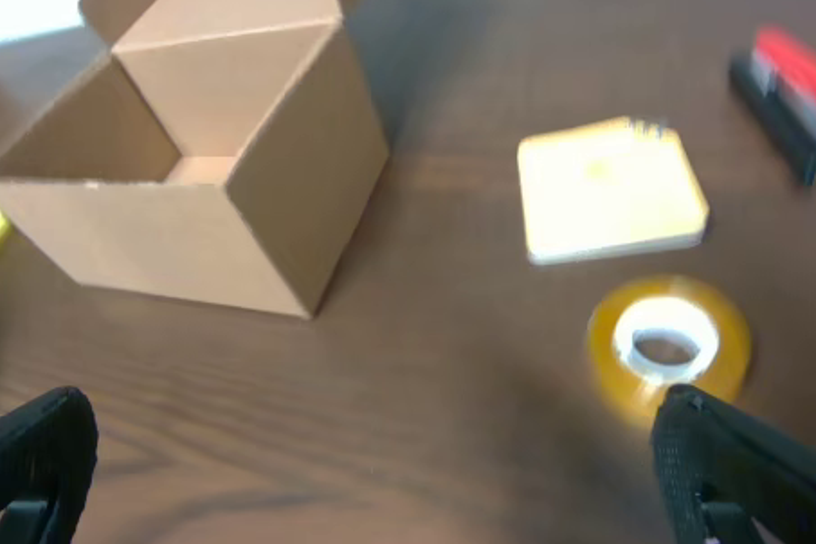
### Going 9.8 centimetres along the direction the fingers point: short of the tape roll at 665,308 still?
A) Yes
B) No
A

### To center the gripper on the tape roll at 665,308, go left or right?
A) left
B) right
B

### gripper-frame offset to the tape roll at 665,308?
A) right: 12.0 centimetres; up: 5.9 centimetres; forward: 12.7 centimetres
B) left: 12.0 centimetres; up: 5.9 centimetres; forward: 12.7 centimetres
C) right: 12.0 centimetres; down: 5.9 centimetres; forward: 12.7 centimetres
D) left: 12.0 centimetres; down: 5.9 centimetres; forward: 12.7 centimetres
C

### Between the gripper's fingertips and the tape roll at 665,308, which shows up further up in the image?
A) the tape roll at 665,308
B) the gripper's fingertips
A

